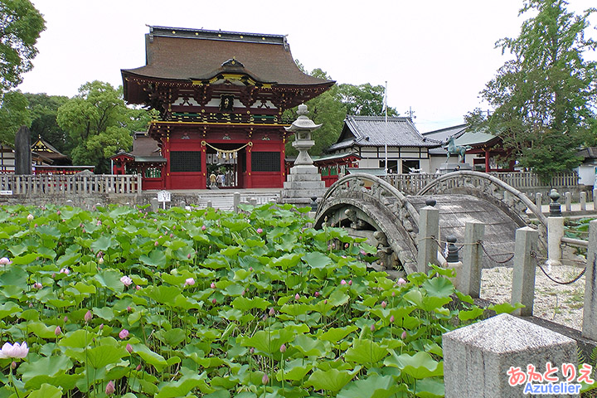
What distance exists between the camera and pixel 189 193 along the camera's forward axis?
17.5 m

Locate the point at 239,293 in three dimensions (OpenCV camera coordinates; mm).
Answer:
(-489, 783, 3377)

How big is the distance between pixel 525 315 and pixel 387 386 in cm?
258

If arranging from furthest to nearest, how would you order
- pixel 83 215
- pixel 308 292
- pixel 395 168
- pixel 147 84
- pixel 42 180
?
1. pixel 395 168
2. pixel 147 84
3. pixel 42 180
4. pixel 83 215
5. pixel 308 292

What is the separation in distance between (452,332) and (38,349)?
2529 mm

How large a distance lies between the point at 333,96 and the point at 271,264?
33.5 metres

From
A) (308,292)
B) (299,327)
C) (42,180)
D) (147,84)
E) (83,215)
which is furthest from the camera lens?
(147,84)

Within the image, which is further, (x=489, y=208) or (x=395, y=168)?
(x=395, y=168)

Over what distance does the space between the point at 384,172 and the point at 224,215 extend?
12983 mm

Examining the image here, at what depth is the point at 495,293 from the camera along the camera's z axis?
4785 mm

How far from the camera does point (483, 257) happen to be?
20.9ft

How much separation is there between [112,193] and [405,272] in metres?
12.9

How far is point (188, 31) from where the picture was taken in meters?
23.5

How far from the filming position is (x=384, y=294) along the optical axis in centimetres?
340

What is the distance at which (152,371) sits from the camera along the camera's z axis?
2838 mm

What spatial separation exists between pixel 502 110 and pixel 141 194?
1650cm

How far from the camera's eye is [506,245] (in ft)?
22.0

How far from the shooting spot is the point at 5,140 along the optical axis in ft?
63.2

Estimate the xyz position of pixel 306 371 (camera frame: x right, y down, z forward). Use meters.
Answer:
(0.04, 0.89, 2.12)

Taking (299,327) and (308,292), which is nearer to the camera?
(299,327)

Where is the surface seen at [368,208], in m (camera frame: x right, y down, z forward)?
(1.22, 0.17, 7.12)

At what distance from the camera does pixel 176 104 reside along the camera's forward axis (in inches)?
795

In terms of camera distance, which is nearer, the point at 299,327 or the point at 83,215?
the point at 299,327
